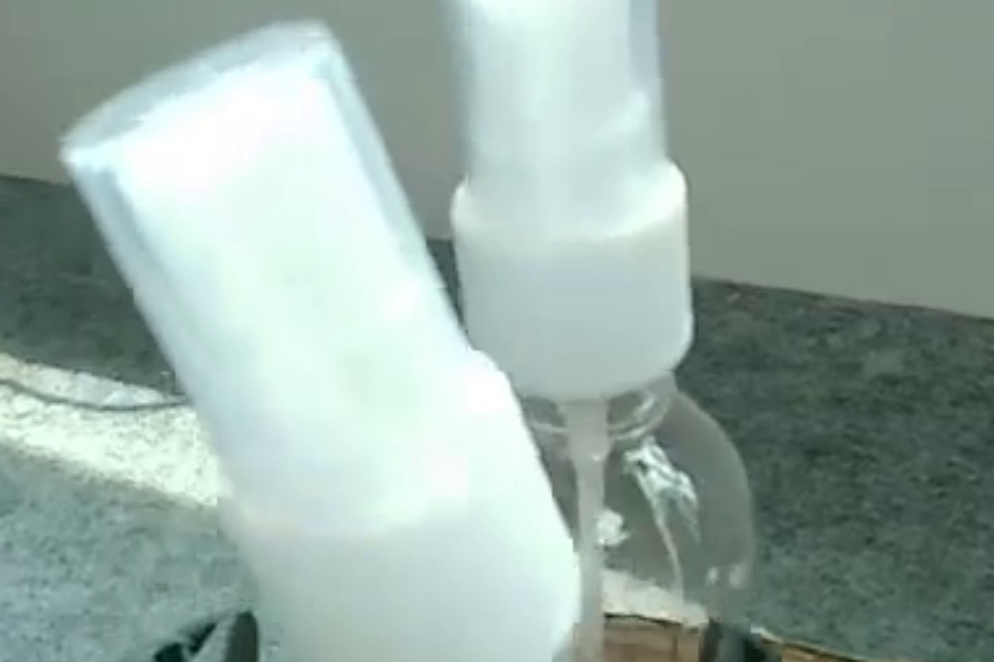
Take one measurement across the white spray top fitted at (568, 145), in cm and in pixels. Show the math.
Physical size ≈ 1.8 cm
Endpoints: (467, 151), (663, 140)
Size in pixels = √((663 − 467)² + (151 − 140)²) = 196 px
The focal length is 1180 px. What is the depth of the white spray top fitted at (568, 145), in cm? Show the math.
Distance = focal length × physical size / size in pixels = 1180 × 1.8 / 196 = 10.8 cm
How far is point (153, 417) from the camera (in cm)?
30.1
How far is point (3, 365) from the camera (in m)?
0.327
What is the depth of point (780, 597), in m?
0.233
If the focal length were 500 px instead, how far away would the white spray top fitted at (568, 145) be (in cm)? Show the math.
Distance = focal length × physical size / size in pixels = 500 × 1.8 / 196 = 4.6 cm
